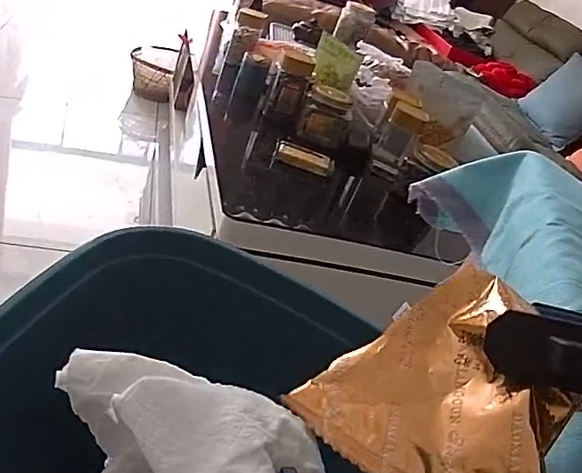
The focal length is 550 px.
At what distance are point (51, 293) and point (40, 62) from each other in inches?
83.50

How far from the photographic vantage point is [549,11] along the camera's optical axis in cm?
292.3

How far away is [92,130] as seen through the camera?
1.64 metres

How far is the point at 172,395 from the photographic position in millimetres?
106

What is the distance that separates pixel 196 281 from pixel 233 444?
0.469 feet

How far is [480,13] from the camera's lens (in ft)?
10.51

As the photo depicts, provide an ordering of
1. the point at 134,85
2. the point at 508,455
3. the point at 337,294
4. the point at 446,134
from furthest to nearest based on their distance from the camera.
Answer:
the point at 134,85 → the point at 446,134 → the point at 337,294 → the point at 508,455

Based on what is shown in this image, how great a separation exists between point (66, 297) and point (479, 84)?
2.35 metres

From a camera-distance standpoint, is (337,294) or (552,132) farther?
(552,132)

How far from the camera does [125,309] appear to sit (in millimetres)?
230

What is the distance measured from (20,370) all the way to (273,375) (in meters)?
0.11

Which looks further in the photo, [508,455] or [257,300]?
[257,300]

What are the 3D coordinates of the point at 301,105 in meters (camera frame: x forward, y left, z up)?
(1.030, -0.024, 0.251)

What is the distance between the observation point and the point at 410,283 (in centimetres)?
85.1

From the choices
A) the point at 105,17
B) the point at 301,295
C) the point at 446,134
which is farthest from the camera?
the point at 105,17

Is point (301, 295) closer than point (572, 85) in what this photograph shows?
Yes

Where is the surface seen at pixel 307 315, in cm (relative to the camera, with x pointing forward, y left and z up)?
(23.7, -0.7, -3.4)

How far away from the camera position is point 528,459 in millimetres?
127

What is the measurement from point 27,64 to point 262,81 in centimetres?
132.3

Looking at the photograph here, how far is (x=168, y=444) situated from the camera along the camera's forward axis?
0.10 m

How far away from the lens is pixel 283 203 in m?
0.81

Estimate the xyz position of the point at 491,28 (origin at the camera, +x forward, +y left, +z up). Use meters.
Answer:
(2.849, -1.153, 1.224)

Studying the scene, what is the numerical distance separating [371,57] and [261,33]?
27.2cm
